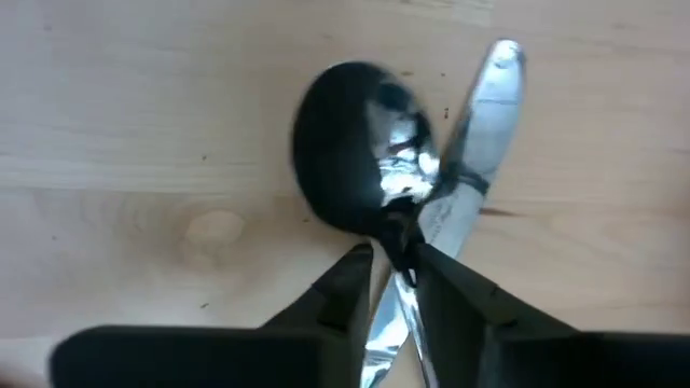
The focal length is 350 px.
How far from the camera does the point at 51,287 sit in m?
0.097

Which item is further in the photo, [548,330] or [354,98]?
[354,98]

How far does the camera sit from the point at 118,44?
7.9 centimetres

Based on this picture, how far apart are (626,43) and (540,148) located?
0.037 metres

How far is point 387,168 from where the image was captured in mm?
103

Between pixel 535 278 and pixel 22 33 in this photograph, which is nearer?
pixel 22 33

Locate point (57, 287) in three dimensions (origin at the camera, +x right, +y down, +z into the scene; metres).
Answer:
(-0.082, 0.025, 0.097)

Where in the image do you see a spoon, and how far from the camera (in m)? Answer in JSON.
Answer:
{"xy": [367, 162], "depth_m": 0.103}

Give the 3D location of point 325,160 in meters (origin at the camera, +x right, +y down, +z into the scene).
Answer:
(-0.007, -0.011, 0.101)

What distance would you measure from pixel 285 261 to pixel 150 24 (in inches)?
2.69

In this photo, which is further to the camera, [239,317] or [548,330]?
[239,317]

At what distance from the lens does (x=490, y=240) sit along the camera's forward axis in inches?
4.41

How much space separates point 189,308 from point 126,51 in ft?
0.240

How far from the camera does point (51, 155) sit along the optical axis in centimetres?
8.5

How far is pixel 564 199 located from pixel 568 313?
0.154 feet

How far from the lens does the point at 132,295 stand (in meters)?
0.102

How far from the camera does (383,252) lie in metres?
0.108

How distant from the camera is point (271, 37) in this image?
8.4 centimetres

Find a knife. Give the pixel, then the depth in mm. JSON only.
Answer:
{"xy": [474, 141], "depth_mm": 106}
